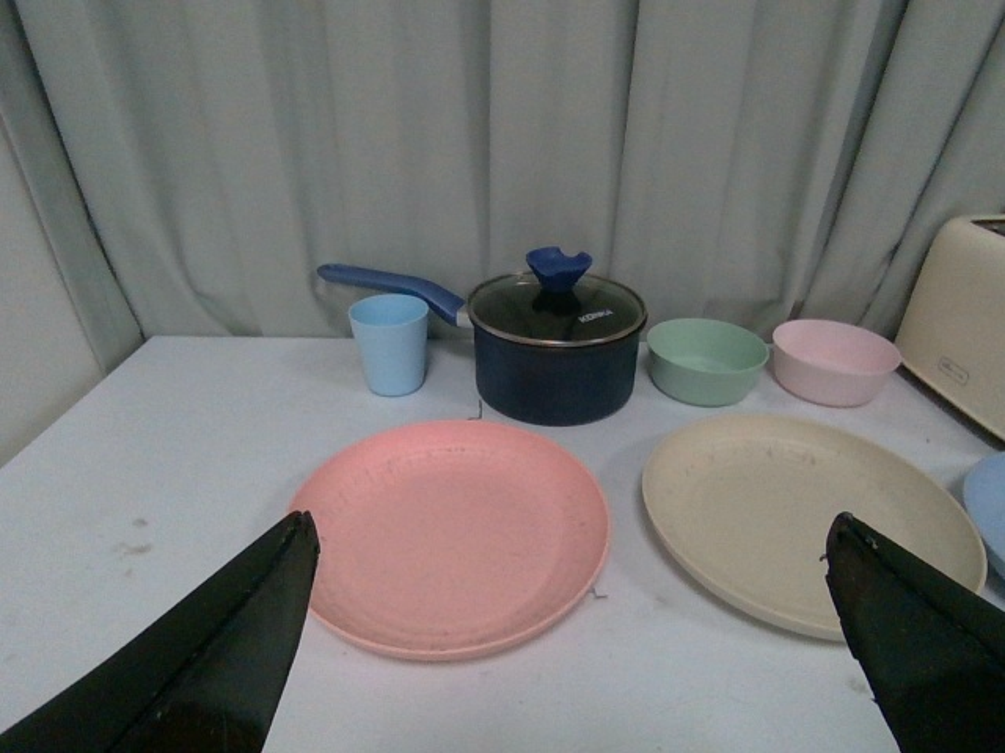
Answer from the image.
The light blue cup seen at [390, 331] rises 0.08 m from the table.
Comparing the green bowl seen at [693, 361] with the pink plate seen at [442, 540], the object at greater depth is the green bowl.
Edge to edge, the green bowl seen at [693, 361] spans 0.11 m.
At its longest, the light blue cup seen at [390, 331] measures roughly 0.10 m.
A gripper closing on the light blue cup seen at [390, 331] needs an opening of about 0.06 m.
